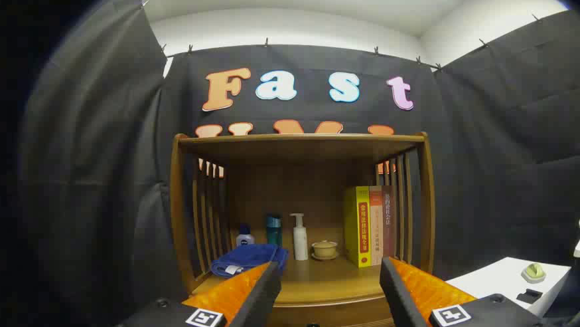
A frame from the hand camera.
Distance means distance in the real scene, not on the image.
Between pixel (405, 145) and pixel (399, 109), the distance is 3.4 feet.
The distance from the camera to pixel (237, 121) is 4.0 feet.
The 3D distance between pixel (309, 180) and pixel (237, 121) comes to 2.2 feet.
